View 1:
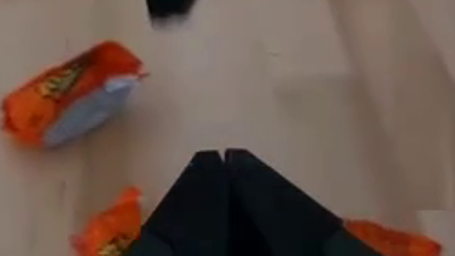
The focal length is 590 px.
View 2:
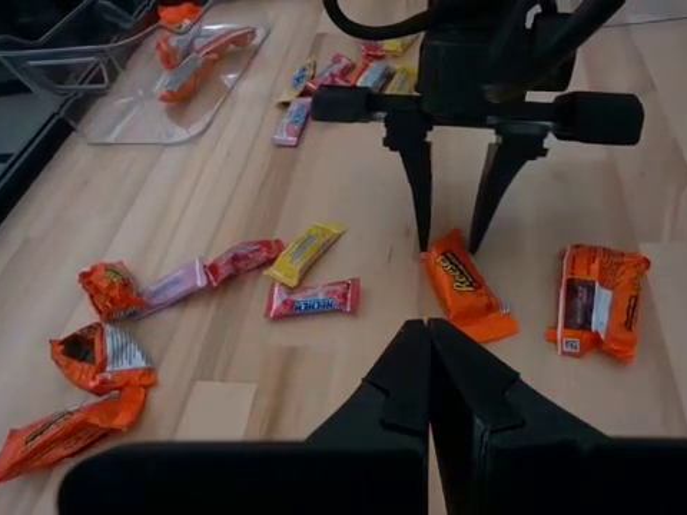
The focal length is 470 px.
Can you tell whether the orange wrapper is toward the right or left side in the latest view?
right
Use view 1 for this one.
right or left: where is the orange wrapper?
right
